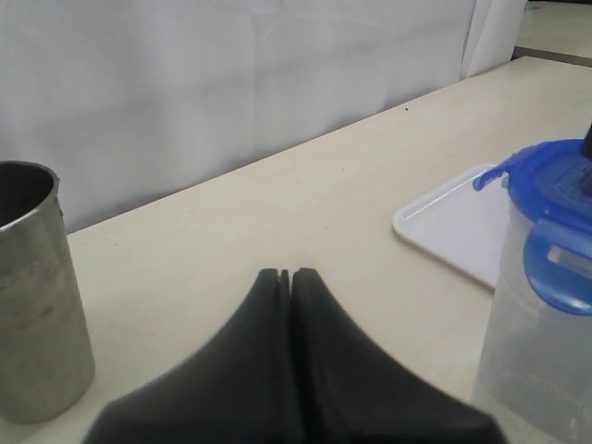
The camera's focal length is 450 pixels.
Prompt: Between pixel (316, 207) and pixel (463, 18), which is at greater depth?
Response: Pixel (463, 18).

Prompt: Determine whether pixel (375, 47) is located at a distance greater than 0.3 meters from the camera. Answer yes or no.
Response: Yes.

Prompt: Tell me the distance from the viewpoint to pixel (429, 206).
Response: 0.482 meters.

Prompt: From the camera's point of view, how much farther is pixel (523, 60) than pixel (400, 207)?
Response: 0.465 meters.

